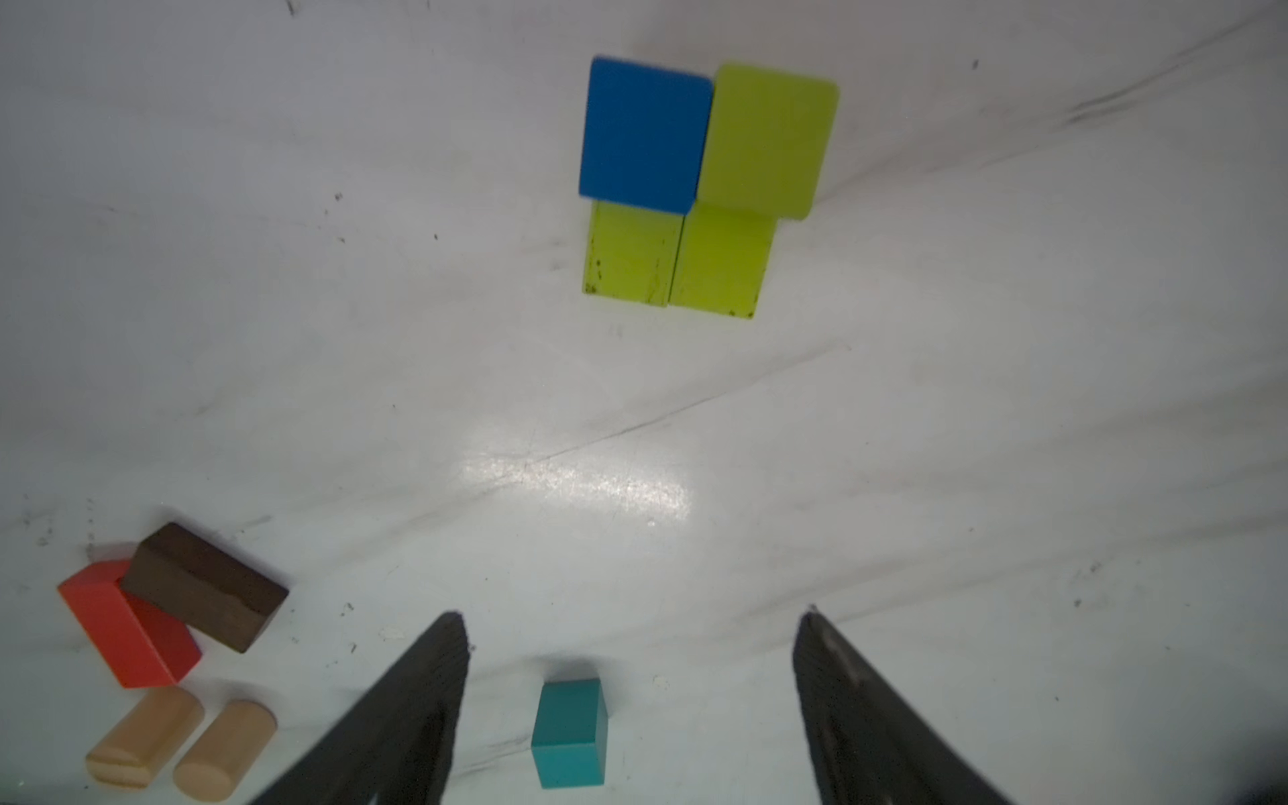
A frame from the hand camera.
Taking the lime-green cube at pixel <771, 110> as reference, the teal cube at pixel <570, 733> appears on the left side in the photo.
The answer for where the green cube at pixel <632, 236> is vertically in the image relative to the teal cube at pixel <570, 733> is up.
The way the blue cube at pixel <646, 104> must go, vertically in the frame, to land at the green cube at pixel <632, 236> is down.
